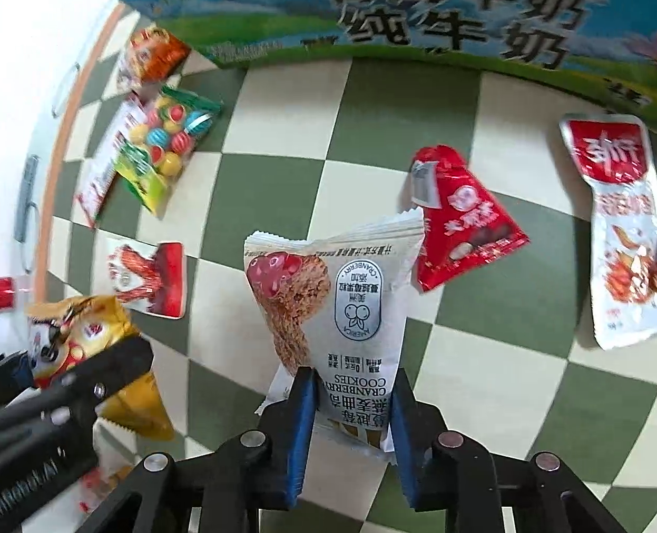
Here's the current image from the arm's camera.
[request] how about the point at (412, 371), is it farther than 3 inches from the camera
[reply] Yep
[request] The point at (428, 130) is how far from the camera? Measure in inches. Tell me briefly.
[reply] Somewhere near 6.4 inches.
[request] Could you estimate how far the point at (506, 109) is from the camera? Measure in inches. Tell me briefly.
[reply] The depth is 5.8 inches.
